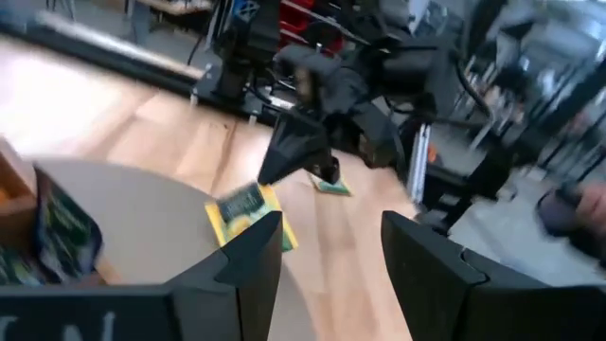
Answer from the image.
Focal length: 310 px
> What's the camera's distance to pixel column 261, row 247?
77 mm.
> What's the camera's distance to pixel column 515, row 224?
2873 mm.
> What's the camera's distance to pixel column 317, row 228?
377 mm.
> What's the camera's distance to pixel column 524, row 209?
3307 mm.
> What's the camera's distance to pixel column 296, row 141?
304 mm.
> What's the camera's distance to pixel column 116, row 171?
325 mm.
